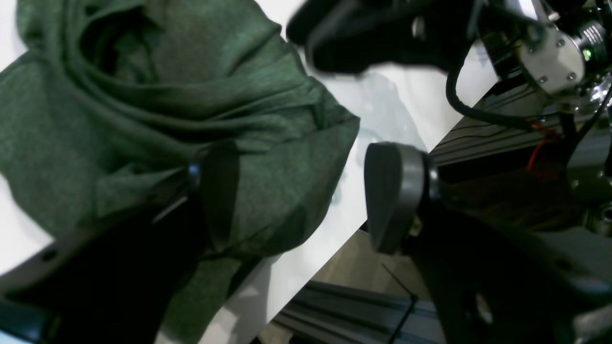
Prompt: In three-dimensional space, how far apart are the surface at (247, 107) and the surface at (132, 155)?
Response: ~6.2 cm.

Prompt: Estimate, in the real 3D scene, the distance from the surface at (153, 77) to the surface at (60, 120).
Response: ~4.7 cm.

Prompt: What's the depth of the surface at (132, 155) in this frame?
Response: ~12.9 cm.

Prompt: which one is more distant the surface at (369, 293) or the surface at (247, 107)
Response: The surface at (369, 293).

